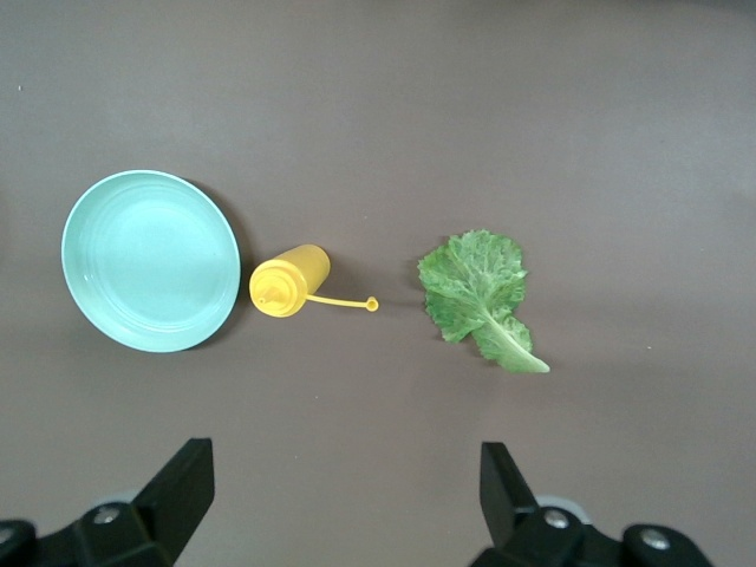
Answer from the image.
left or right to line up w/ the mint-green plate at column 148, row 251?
left
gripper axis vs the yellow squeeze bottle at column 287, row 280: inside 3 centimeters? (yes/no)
No
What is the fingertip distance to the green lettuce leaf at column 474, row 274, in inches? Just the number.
13.6
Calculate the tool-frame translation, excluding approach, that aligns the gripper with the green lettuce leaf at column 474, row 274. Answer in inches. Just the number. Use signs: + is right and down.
4.4, -1.3
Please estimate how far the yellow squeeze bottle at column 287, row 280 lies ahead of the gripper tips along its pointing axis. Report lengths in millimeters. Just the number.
204
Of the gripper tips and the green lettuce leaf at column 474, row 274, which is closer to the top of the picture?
The green lettuce leaf at column 474, row 274
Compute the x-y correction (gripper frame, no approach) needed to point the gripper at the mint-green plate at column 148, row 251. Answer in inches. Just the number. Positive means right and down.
-9.7, -2.3
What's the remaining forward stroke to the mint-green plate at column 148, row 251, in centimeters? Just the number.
35.8
